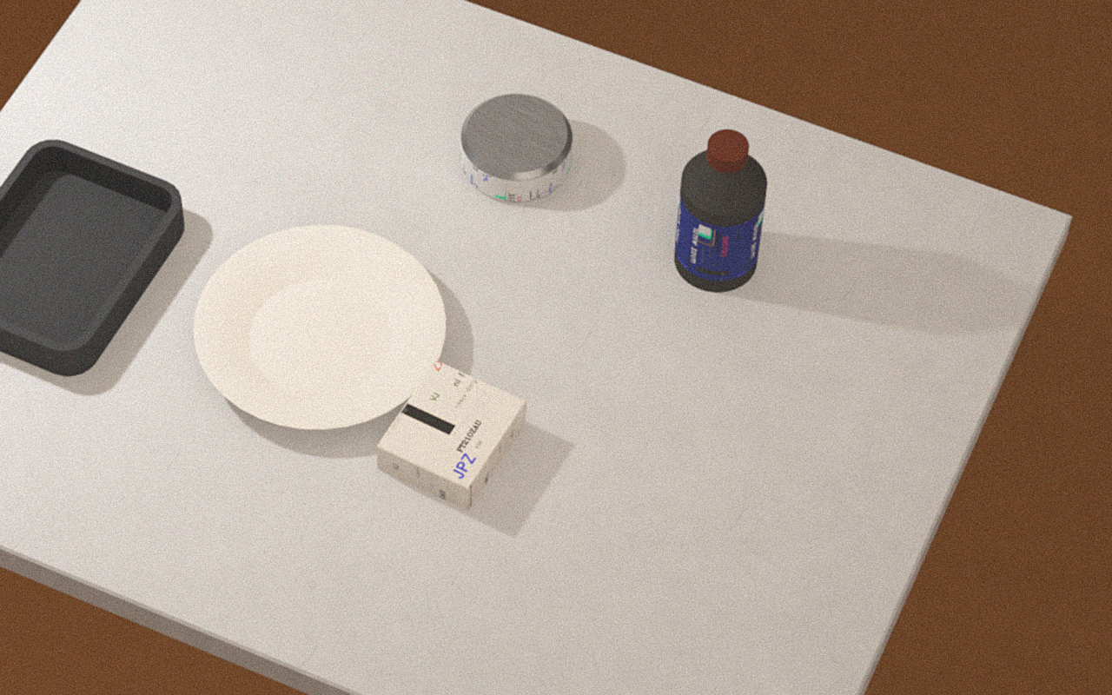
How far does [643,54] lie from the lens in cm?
365.1

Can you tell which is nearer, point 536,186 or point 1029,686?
point 536,186

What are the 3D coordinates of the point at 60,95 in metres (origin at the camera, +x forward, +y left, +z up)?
(2.378, 0.384, 0.195)

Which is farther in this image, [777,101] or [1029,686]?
[777,101]

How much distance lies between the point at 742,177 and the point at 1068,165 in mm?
1446

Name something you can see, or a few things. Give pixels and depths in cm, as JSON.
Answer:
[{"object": "bottle", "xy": [720, 215], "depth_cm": 220.8}, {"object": "box", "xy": [451, 434], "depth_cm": 217.0}]

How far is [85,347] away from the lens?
7.240 ft

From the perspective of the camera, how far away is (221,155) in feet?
7.71

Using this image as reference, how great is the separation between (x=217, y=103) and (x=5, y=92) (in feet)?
4.19

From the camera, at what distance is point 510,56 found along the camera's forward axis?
241.3cm

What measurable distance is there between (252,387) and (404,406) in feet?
0.38

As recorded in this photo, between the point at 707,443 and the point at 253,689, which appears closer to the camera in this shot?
the point at 707,443

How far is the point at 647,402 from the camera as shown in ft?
7.30

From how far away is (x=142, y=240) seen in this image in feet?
7.53

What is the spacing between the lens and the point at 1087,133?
359.7 centimetres

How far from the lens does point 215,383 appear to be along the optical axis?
2202 mm

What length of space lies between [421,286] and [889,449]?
363 millimetres

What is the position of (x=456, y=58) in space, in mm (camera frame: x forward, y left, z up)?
(2410, 78, 227)
